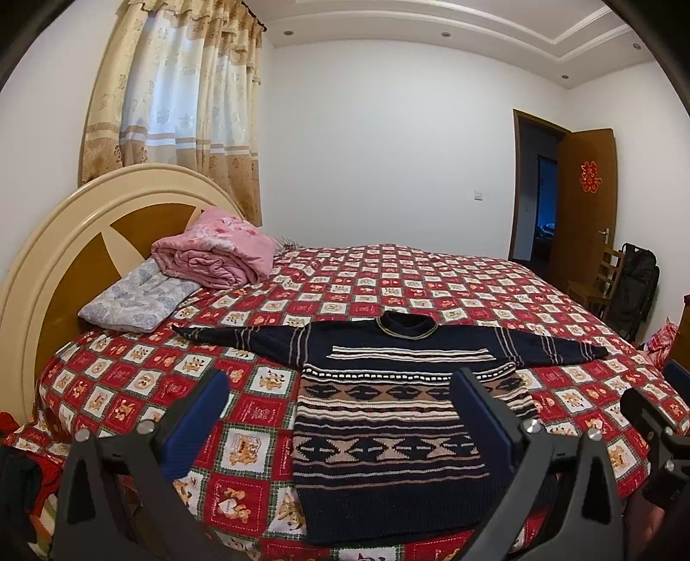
Query: Find the distance between the surface at (220,234) and the camera. I need it in meters. Answer in JSON.
Result: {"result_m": 1.014}
Query: So how far away from us is the surface at (418,431) in this picture? I need it in meters. Answer in JSON.
Result: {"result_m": 0.372}
Query: please estimate depth for the surface at (403,149)
I need it in meters. Answer in JSON.
Result: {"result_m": 2.110}
Query: Which is the far one, the surface at (229,471) or the surface at (341,149)? Answer in JSON.
Result: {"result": "surface at (341,149)"}
Query: The surface at (550,303): more than 0.35 m from the lens or not? Answer in JSON.
Result: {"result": true}
Query: Estimate, in the real 3D scene, the distance from the surface at (365,74) to the surface at (418,431). I need it in meters. Answer in JSON.
Result: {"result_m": 2.726}
